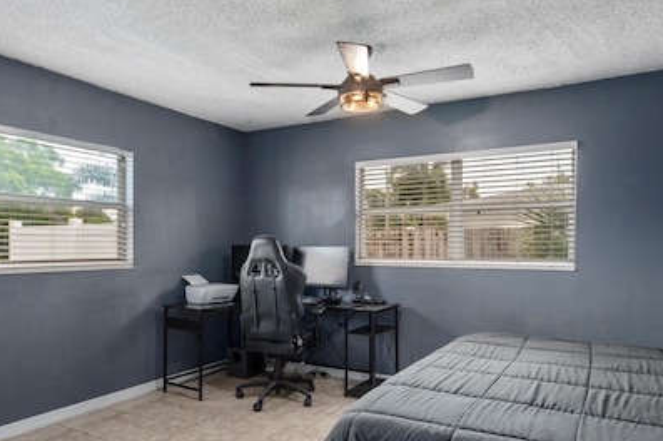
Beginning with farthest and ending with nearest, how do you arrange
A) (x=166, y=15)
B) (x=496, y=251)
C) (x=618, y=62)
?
(x=496, y=251) > (x=618, y=62) > (x=166, y=15)

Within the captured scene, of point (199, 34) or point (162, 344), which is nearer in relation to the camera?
point (199, 34)

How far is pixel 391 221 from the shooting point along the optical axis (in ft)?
14.8

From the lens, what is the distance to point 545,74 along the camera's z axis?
3.56 metres

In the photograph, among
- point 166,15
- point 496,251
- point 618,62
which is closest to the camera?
point 166,15

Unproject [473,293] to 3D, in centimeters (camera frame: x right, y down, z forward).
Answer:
(118, 61, 403)

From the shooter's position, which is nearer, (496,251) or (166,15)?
(166,15)

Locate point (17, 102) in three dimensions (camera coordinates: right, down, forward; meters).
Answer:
(-2.11, -0.78, 3.31)

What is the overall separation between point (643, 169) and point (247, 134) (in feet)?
12.0

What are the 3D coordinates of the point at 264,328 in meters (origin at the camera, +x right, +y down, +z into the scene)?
(-0.52, 0.85, 3.75)

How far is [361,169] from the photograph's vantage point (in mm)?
4652

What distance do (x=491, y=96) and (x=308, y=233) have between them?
2.09 meters

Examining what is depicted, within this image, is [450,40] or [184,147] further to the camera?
[184,147]

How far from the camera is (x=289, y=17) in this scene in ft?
8.81

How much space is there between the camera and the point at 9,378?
10.3 ft

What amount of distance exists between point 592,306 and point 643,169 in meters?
1.05

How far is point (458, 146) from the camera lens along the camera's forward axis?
13.7 feet

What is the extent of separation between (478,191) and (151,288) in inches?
115

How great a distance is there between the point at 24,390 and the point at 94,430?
0.54 metres

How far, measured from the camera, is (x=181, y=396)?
3950 millimetres

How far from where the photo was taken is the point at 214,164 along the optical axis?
4903 millimetres

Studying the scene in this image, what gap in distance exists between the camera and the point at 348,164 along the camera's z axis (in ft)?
15.3

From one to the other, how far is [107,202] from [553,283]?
359 cm
